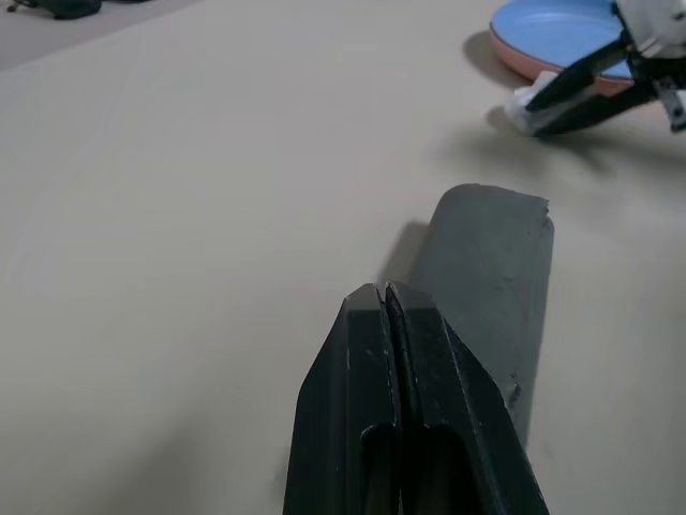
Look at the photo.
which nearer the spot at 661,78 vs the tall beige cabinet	No tall beige cabinet visible.
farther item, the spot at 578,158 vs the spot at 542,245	The spot at 578,158.
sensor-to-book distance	Can't see any book.
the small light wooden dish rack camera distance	Not visible.
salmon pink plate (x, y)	536,59
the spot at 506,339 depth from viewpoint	0.142m.
